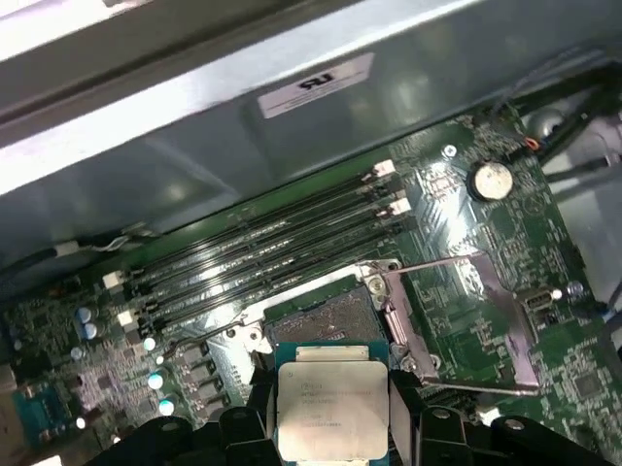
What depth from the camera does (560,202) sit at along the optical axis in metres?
0.223

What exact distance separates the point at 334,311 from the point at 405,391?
0.253 ft

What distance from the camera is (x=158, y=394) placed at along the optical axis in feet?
0.685

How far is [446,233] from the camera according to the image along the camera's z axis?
20.9cm

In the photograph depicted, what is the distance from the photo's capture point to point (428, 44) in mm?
99

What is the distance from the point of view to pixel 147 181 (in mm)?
122

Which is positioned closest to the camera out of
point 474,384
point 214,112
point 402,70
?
point 214,112

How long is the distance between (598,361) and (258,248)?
7.70 inches

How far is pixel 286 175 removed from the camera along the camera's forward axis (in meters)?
0.191

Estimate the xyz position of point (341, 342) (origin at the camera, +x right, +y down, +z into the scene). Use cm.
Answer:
(1.3, 4.2, 15.8)

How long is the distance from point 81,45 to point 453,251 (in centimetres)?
19.2

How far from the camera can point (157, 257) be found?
0.207m

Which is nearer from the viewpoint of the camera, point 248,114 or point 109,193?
point 248,114

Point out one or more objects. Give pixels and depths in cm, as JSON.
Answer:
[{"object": "cpu", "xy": [332, 411], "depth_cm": 14.8}, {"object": "socket", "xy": [326, 315], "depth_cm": 20.5}]

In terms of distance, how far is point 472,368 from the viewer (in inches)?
8.19

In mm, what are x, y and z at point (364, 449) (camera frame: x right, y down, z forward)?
(22, 82, 148)

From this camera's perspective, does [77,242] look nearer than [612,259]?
Yes

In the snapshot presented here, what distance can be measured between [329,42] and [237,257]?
159mm
